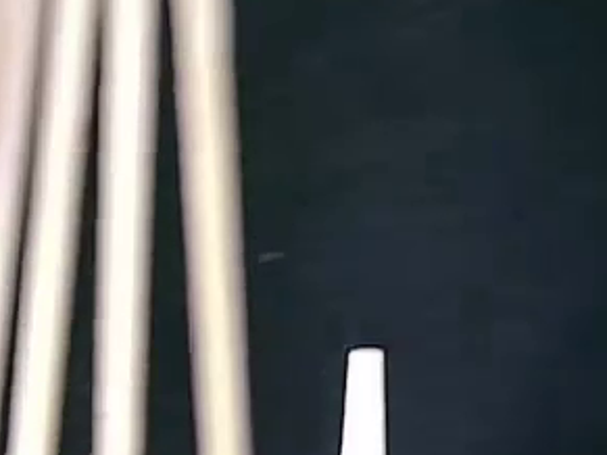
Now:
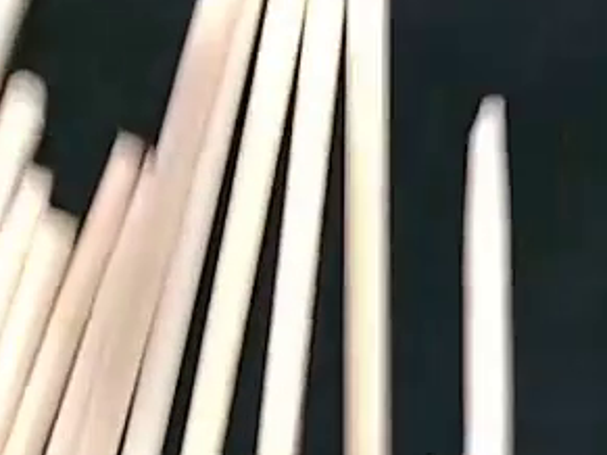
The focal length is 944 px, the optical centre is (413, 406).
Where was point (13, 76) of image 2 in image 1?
out of view
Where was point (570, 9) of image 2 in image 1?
out of view
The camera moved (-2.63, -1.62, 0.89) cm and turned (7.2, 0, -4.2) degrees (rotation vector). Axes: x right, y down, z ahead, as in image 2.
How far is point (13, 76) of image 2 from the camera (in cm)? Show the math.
Same point in image 1: out of view, so can't triangulate
Estimated depth ≈ 14.4 cm
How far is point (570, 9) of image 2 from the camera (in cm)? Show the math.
Same point in image 1: out of view, so can't triangulate
Estimated depth ≈ 14.3 cm
